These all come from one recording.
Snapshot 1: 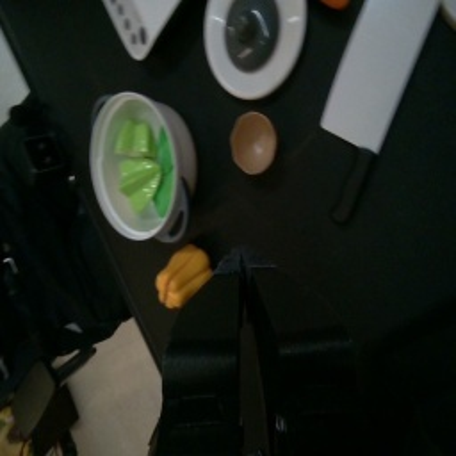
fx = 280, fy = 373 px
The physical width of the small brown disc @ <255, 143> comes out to 46 mm.
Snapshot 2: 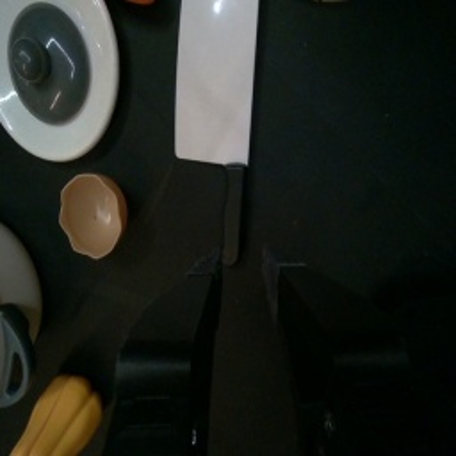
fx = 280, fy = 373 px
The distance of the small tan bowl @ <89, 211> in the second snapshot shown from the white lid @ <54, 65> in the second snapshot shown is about 75 mm.
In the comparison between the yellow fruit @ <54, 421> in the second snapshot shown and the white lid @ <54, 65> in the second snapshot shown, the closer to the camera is the white lid.
